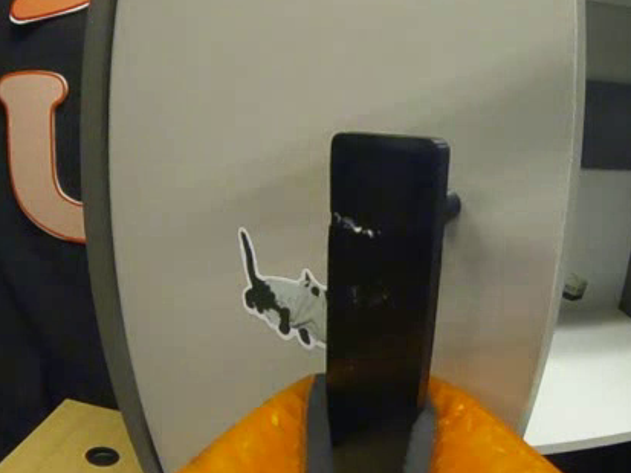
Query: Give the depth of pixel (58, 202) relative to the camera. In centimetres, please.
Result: 71.0
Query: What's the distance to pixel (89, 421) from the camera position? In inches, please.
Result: 30.2
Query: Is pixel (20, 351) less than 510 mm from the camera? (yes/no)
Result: No.
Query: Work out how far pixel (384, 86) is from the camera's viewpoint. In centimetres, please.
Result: 13.4
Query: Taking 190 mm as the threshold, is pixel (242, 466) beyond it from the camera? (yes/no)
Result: No.
